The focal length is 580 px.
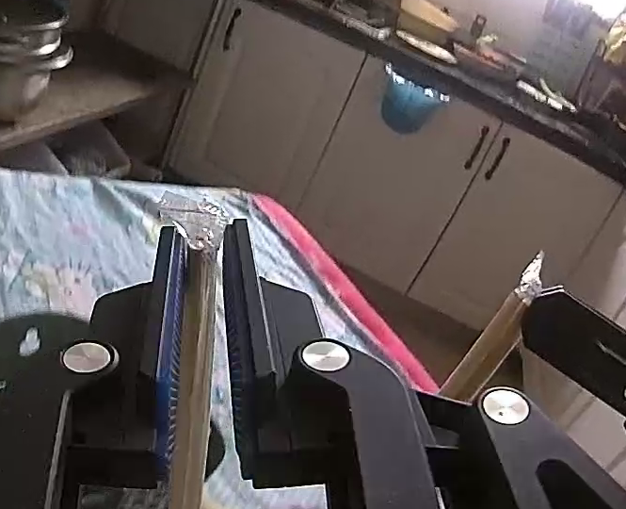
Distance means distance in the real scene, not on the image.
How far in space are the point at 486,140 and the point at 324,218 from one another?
0.51m

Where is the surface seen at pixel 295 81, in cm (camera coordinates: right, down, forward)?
(-4.4, -47.1, 154.5)

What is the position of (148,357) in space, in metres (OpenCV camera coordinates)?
(-0.023, 0.016, 0.081)

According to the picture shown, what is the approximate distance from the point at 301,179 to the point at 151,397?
5.257ft

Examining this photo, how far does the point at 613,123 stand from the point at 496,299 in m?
0.67

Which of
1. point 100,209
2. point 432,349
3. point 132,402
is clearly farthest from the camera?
point 432,349

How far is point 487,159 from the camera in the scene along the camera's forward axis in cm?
150.7

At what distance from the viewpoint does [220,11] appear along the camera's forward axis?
148.0 centimetres

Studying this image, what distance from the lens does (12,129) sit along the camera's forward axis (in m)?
0.92

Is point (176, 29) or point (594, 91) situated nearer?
point (176, 29)

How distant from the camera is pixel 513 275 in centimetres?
163.1

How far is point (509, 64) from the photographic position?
167.1cm

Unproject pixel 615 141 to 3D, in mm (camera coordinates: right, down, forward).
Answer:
(965, -286, 1636)

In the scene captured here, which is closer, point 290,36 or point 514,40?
point 290,36

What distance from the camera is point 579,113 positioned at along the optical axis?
171.2cm

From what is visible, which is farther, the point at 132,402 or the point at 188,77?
the point at 188,77

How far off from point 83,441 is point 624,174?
5.410ft

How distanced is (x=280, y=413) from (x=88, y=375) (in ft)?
0.09

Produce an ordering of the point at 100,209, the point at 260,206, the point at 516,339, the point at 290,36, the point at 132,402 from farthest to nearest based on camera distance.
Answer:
the point at 290,36, the point at 260,206, the point at 100,209, the point at 516,339, the point at 132,402

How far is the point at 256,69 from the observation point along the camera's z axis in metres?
1.56

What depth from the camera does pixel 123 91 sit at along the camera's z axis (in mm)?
1291

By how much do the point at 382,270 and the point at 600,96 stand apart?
0.95 metres

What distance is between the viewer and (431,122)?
149.8 centimetres
